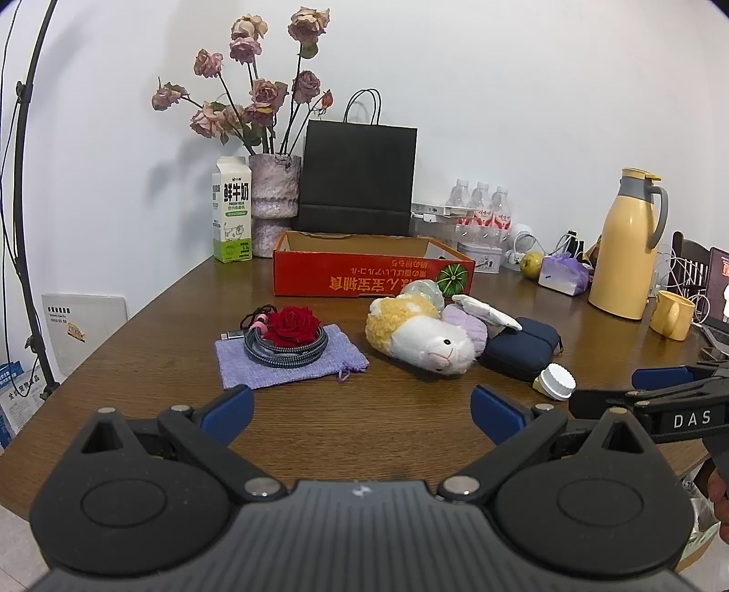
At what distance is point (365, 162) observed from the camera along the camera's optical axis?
2.347 ft

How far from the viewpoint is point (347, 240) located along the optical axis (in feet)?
2.365

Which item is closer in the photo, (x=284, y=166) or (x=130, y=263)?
(x=284, y=166)

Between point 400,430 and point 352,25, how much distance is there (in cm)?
94.1

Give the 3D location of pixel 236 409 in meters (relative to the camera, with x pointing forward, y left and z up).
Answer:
(0.118, 0.048, -0.040)

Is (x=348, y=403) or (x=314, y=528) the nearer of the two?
(x=314, y=528)

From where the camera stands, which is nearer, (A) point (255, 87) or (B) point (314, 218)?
(A) point (255, 87)

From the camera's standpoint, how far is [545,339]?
1.197 ft

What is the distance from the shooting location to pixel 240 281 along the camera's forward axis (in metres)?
0.573

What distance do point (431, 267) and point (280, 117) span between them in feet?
1.858

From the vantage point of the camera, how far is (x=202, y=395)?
0.263 m

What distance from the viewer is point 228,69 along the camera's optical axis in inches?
27.05

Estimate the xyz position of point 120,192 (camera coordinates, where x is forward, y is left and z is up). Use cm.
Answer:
(75.4, 69.6, 31.7)

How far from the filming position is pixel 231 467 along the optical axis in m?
0.064

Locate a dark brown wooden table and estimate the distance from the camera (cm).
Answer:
(137,346), 32.3 cm

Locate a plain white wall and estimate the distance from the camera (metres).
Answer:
(524, 91), 0.773 metres

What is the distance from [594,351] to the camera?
15.86 inches

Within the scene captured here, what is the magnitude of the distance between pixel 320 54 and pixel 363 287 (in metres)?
0.653

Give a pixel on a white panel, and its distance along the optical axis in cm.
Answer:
[82, 328], 85.2 cm

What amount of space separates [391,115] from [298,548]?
0.909 metres
